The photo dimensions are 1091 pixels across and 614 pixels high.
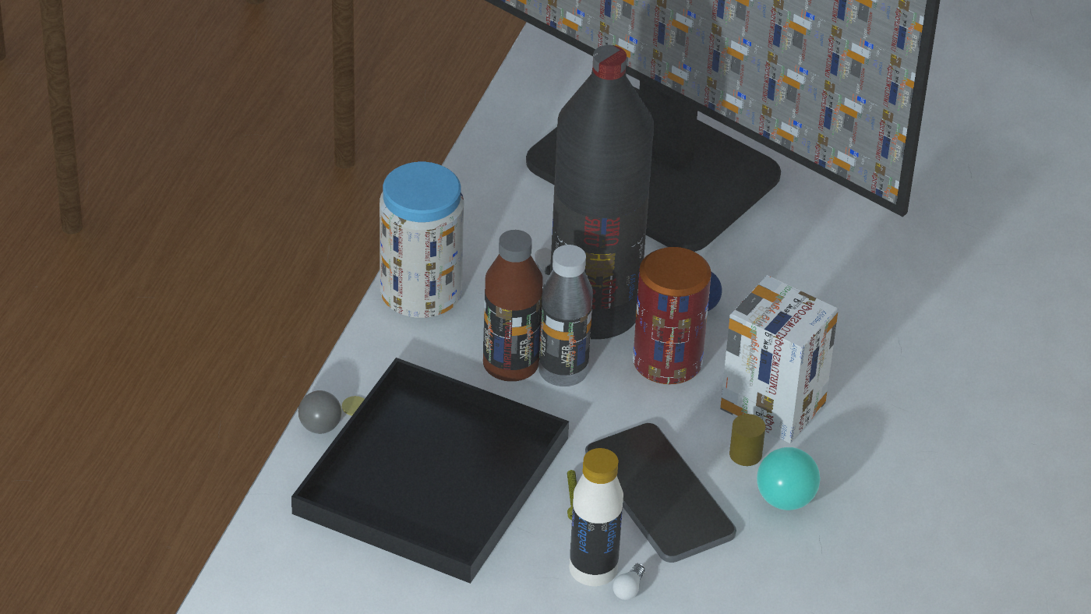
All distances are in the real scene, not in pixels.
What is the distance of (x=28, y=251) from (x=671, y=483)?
1481mm

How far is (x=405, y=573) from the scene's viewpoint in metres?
2.734

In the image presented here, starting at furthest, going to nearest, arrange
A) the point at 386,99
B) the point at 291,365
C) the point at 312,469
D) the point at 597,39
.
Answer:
the point at 386,99 → the point at 291,365 → the point at 597,39 → the point at 312,469

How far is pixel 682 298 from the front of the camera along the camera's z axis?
2834mm

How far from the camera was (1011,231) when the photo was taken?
3.089m

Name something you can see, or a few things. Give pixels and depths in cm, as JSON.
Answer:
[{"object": "bottle", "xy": [513, 310], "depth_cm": 284.8}, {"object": "can", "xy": [671, 315], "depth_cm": 284.8}]

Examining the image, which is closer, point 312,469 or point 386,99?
point 312,469

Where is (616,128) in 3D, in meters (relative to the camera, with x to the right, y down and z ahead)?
(0.064, -0.160, 2.791)

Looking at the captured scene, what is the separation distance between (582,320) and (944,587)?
1.353 feet

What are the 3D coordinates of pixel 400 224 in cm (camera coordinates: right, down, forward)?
(-13.5, -7.7, 288.7)

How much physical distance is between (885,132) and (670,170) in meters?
0.303

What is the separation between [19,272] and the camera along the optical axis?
13.171ft

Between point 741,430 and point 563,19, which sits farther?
point 563,19

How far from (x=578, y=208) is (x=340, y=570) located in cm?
40.2

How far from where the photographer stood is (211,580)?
271.9 cm

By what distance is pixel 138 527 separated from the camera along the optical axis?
3701 millimetres

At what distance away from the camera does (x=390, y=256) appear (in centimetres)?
292.4

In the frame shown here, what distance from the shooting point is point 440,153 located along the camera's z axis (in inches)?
165.85
